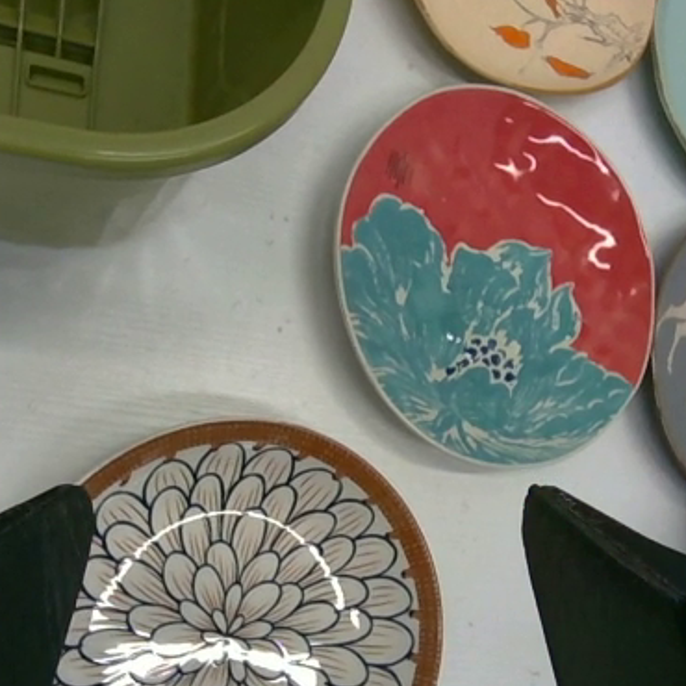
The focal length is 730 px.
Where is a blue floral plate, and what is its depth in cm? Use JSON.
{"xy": [495, 266], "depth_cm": 40.9}
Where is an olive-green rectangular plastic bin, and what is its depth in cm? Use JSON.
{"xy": [91, 62], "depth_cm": 32.7}
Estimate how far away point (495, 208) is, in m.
0.411
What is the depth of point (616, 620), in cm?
10.2
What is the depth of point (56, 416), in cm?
32.3
